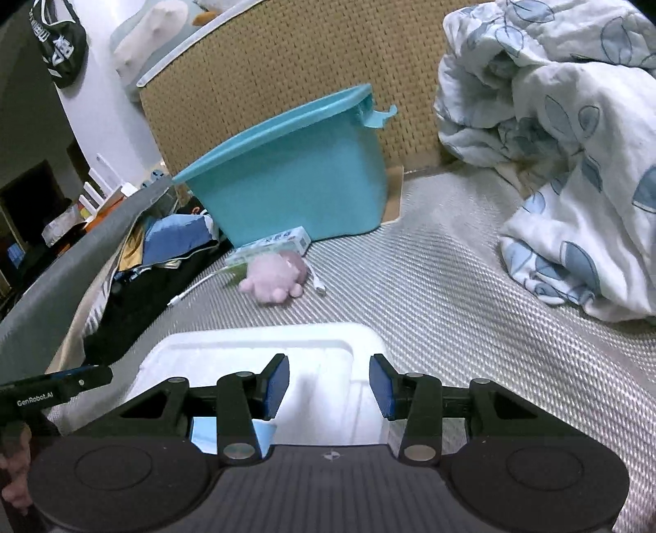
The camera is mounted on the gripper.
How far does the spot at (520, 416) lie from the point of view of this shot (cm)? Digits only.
6.5
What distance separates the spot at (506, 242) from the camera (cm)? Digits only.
21.2
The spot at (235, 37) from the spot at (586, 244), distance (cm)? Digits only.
62.8
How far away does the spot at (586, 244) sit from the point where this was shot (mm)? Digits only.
144
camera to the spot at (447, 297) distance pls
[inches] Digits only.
8.7
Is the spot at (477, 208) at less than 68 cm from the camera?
yes
